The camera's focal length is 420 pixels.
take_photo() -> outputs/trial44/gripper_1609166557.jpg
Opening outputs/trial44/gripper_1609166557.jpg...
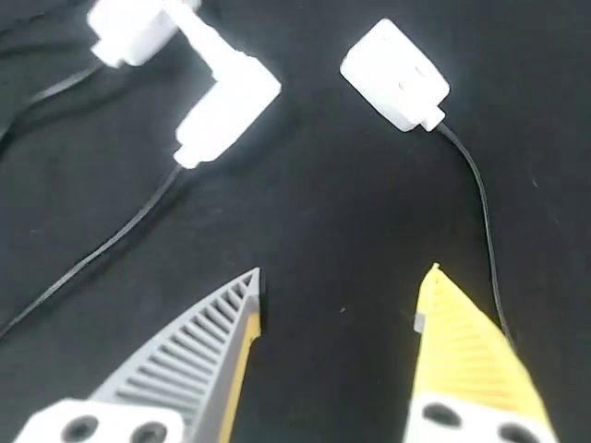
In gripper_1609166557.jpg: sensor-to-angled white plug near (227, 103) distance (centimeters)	18.7
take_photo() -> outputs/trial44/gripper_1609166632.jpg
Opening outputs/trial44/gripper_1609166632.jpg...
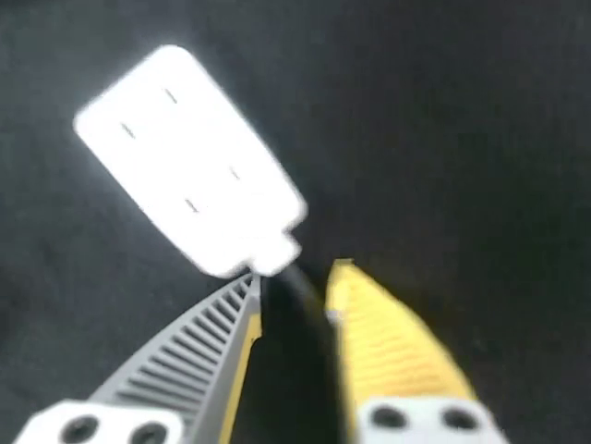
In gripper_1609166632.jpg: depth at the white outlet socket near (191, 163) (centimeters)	8.5
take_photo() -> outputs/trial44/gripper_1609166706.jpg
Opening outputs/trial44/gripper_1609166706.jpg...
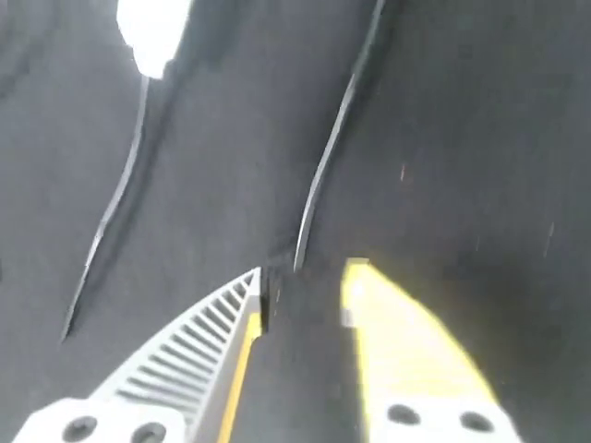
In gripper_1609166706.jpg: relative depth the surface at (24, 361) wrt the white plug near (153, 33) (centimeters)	5.2
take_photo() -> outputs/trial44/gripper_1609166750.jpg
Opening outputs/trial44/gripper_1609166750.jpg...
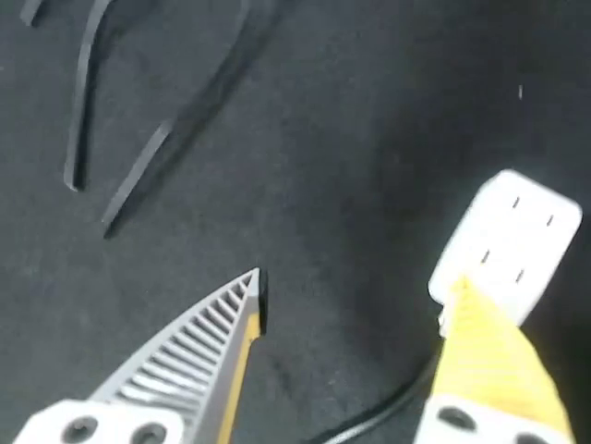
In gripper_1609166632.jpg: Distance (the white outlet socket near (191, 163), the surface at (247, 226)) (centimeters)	1.7
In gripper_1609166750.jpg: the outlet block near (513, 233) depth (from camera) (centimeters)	13.0
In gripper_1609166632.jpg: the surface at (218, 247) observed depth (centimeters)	9.0
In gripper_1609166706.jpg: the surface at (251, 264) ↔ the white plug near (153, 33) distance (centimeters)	9.9
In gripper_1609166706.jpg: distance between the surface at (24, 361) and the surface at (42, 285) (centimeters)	4.0
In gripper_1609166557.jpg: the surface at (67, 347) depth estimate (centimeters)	20.4
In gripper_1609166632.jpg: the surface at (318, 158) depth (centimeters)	9.6
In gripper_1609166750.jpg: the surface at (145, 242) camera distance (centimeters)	18.6
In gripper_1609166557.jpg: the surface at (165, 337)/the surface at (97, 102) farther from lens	surface at (97, 102)
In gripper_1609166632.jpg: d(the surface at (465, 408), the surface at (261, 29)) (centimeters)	8.3
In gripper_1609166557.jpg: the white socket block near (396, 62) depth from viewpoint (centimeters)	20.8
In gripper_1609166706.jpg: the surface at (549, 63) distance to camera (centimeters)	16.4
